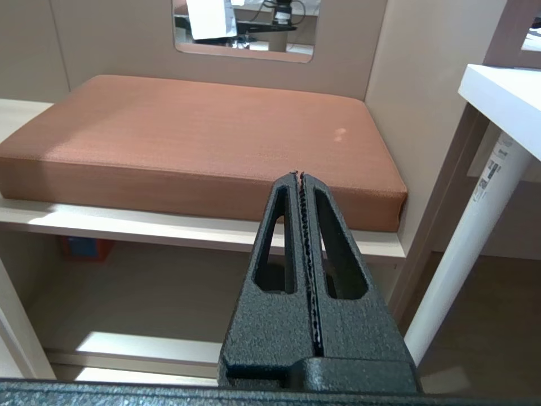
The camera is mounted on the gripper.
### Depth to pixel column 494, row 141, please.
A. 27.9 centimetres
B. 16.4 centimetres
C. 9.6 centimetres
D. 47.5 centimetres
D

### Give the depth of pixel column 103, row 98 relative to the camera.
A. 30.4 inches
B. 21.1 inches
A

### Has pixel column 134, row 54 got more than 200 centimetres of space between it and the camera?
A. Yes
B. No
B

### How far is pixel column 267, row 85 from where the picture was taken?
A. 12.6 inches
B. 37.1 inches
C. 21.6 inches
B

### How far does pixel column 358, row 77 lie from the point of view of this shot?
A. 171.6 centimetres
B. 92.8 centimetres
B

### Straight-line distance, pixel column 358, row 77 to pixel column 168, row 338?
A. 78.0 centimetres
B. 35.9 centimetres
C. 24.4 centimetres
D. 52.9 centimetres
A

